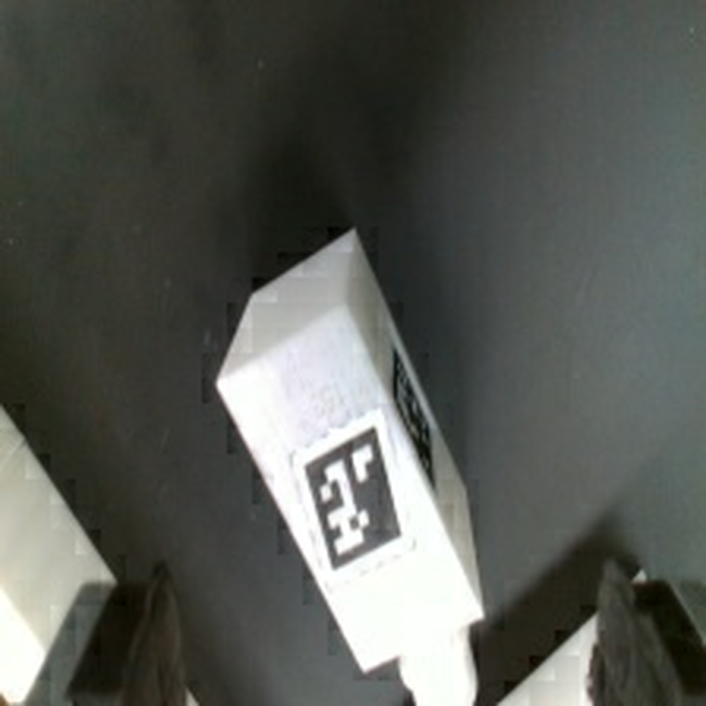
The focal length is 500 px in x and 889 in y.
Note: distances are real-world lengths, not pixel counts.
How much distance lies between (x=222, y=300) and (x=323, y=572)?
0.191 feet

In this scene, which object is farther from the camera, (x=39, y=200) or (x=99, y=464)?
(x=99, y=464)

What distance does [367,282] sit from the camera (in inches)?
5.49

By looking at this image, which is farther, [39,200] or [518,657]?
[518,657]

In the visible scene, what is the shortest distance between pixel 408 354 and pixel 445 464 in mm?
22

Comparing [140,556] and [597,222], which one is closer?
[597,222]

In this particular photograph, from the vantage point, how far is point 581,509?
6.47 inches

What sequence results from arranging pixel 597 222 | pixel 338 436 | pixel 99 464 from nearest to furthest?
pixel 338 436, pixel 597 222, pixel 99 464

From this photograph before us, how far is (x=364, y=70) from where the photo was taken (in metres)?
0.137

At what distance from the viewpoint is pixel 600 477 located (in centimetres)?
16.1

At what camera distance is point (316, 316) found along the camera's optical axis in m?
0.117

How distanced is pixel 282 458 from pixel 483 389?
6.7 cm

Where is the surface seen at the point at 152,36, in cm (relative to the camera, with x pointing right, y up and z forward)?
(-5.7, 4.9, 13.9)

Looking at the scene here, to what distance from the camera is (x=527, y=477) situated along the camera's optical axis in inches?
6.42

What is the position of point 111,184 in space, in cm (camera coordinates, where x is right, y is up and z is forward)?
(-7.3, 2.7, 14.9)

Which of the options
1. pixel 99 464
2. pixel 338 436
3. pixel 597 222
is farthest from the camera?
pixel 99 464

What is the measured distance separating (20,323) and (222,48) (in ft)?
0.283

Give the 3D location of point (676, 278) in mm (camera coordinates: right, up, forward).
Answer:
(92, 11, 145)

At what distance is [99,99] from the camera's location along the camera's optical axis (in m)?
0.143

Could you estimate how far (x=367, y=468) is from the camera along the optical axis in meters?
0.124

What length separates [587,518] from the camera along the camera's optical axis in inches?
6.50

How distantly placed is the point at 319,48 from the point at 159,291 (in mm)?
66
